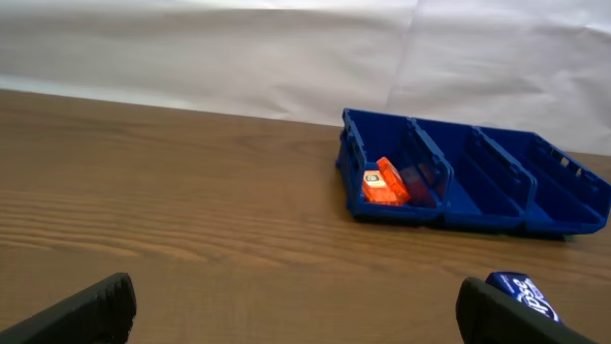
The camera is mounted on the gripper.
- lens-to-white sheet at column 173, row 38 distance (centimeters): 52.9
- the spot at pixel column 151, row 131 camera depth (centimeters): 50.8
- deeper of the spot at pixel column 574, row 48 and the spot at pixel column 106, row 261: spot at pixel column 574, row 48
- distance from camera to the spot at pixel column 378, row 103 (centimeters): 60.7
- nearer item, the spot at pixel column 32, row 37 vs the spot at pixel column 75, row 215: spot at pixel column 75, row 215
- the spot at pixel column 495, row 5 depth (from camera) (centimeters): 53.9
- the spot at pixel column 151, row 131 distance from the white sheet at column 173, row 38 (centimeters): 15.7
